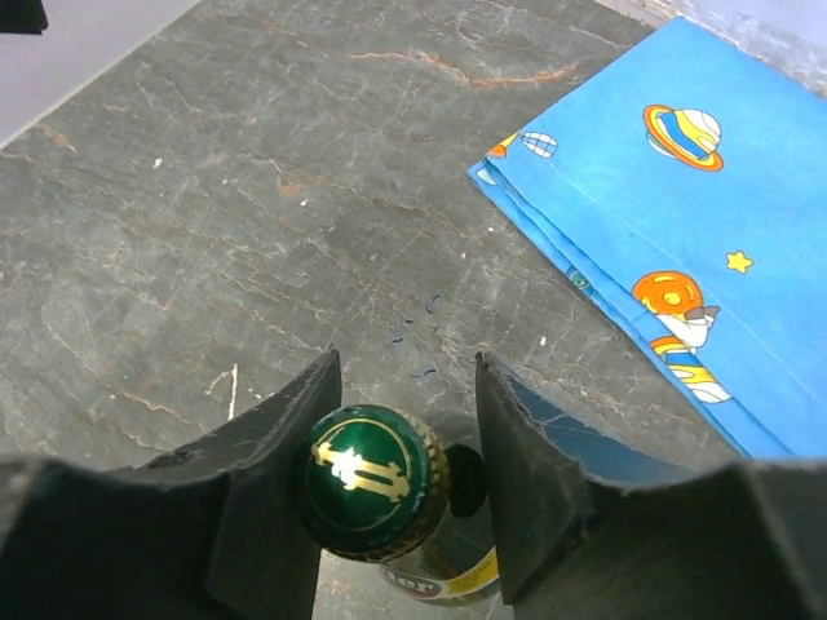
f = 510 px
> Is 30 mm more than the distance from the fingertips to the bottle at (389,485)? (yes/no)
no
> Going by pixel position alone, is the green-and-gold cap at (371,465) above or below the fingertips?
below
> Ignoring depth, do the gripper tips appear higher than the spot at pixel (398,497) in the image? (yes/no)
yes
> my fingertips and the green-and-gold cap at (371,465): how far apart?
approx. 5.6 cm
